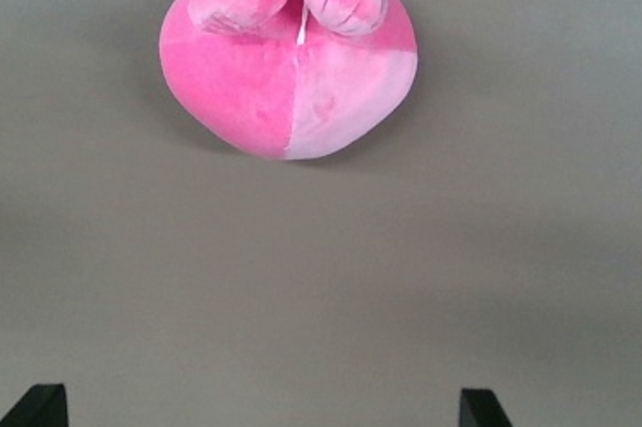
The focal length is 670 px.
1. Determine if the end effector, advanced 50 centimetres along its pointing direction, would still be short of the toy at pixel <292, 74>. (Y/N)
N
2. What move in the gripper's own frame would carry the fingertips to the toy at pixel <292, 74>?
left: 0.1 centimetres, up: 8.6 centimetres, forward: 26.7 centimetres
